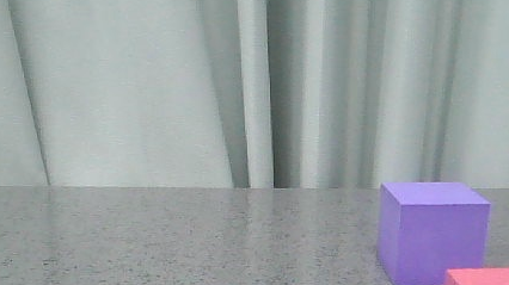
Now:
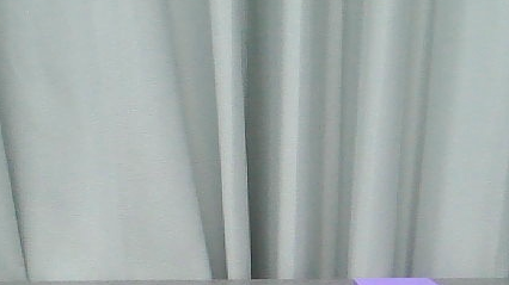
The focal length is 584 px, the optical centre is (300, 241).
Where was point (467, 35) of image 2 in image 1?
out of view
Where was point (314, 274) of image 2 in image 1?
[338, 184]
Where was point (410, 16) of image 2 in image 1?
out of view
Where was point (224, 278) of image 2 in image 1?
[246, 186]
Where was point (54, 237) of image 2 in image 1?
[73, 143]
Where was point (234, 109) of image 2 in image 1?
[256, 3]
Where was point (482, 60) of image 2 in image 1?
out of view
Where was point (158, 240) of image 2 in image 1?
[178, 146]
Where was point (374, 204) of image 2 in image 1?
[402, 109]
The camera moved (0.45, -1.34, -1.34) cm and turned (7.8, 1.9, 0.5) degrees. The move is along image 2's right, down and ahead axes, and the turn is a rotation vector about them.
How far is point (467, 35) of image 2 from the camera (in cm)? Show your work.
Match in image 1: out of view, so can't triangulate
Estimated depth ≈ 63.9 cm
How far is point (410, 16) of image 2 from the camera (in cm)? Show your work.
Match in image 1: out of view, so can't triangulate
Estimated depth ≈ 64.1 cm
